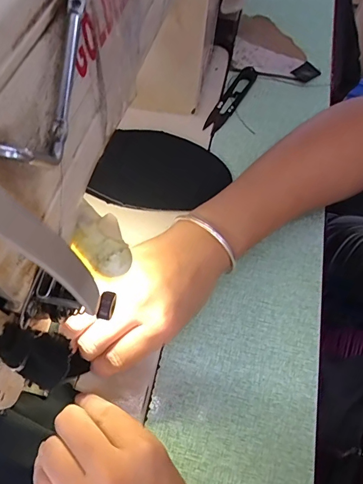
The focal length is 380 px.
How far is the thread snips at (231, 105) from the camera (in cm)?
40.6
